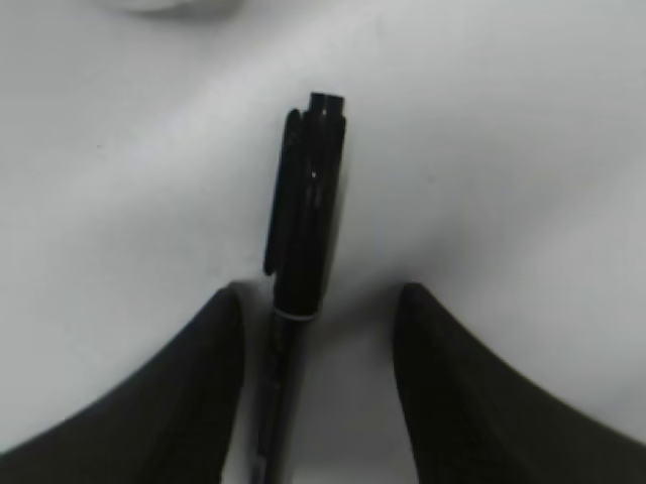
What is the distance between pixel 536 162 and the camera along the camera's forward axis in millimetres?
99

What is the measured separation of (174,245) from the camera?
10.8cm

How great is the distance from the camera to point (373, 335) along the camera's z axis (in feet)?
0.366

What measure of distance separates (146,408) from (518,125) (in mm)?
82

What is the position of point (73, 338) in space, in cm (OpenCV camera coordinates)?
(-5.8, 2.7, 11.5)

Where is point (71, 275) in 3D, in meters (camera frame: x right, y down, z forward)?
(-0.057, 0.012, 0.112)

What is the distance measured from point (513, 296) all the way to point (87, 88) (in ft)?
0.323

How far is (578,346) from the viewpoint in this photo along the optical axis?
0.108m

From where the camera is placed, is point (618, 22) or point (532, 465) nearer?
point (532, 465)

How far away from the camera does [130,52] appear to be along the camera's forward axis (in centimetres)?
9.9

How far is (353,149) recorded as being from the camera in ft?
0.330

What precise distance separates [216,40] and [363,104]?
0.032 meters

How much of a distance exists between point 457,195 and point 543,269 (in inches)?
0.96

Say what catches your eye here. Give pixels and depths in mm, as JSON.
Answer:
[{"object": "pen", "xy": [308, 201], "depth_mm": 99}]

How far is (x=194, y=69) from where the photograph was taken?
0.100m

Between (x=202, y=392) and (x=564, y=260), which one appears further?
(x=564, y=260)

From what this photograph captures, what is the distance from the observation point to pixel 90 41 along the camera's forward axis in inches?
3.91
